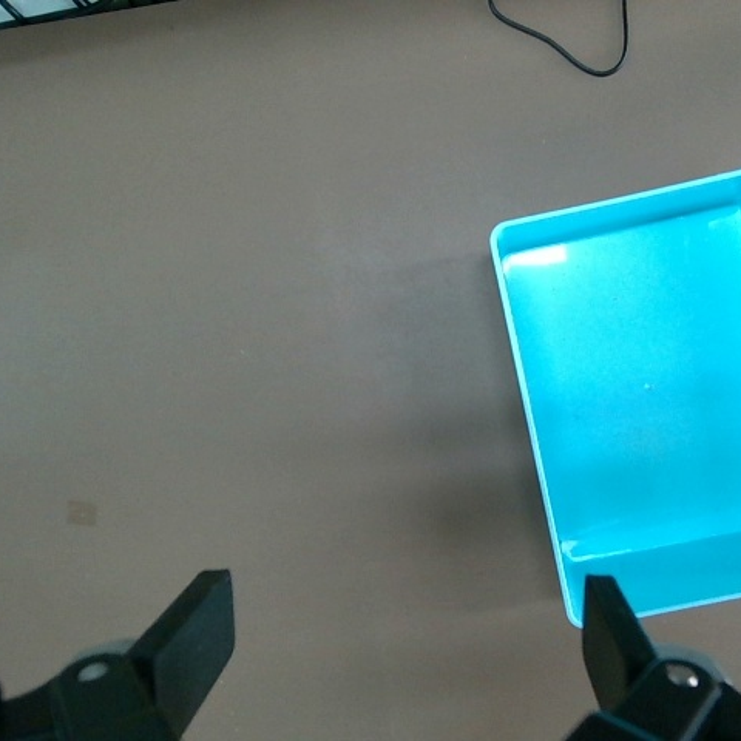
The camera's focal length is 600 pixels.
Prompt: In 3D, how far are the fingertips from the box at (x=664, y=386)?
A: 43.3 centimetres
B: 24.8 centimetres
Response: A

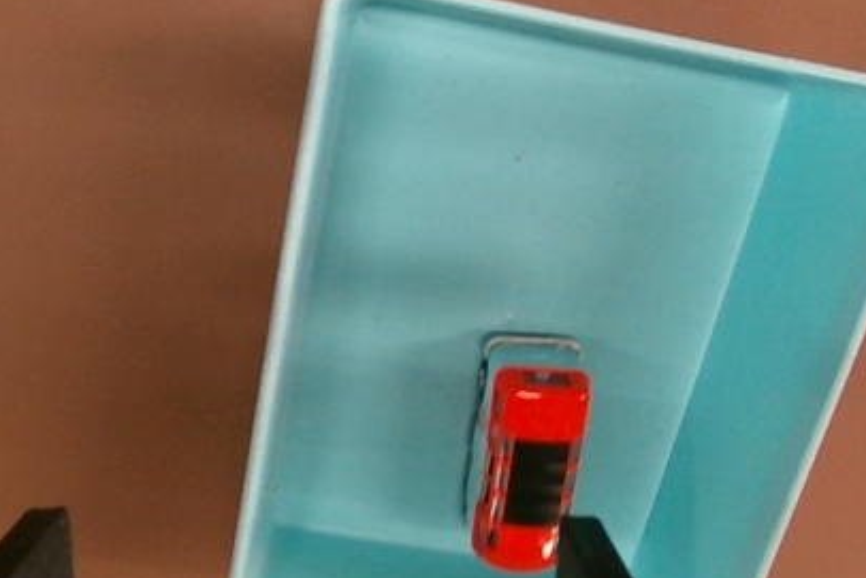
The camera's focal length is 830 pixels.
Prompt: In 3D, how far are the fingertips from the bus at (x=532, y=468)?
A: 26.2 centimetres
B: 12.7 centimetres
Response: A

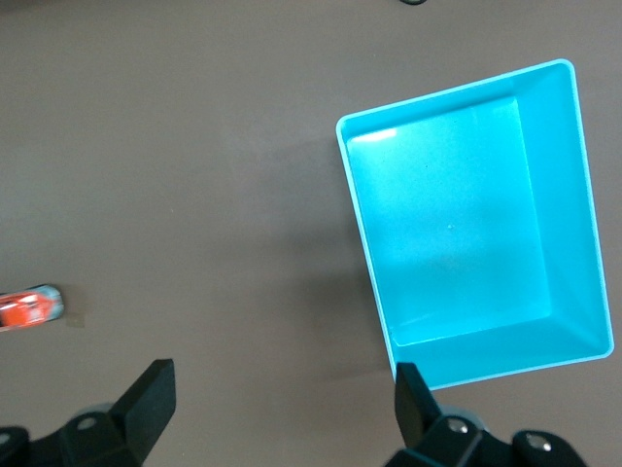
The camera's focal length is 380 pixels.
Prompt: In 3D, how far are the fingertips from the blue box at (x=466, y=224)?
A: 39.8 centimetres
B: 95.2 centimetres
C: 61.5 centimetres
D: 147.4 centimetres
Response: A

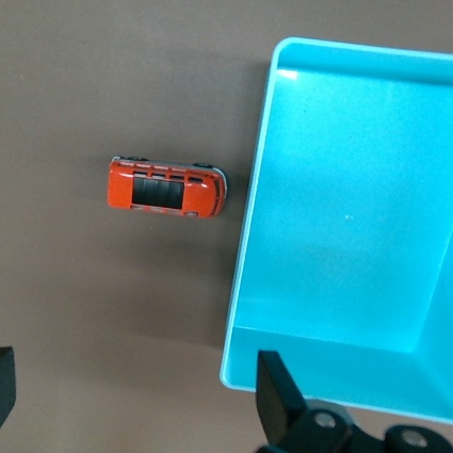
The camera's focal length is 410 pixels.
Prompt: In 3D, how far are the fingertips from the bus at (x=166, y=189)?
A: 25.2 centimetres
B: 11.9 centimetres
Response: A

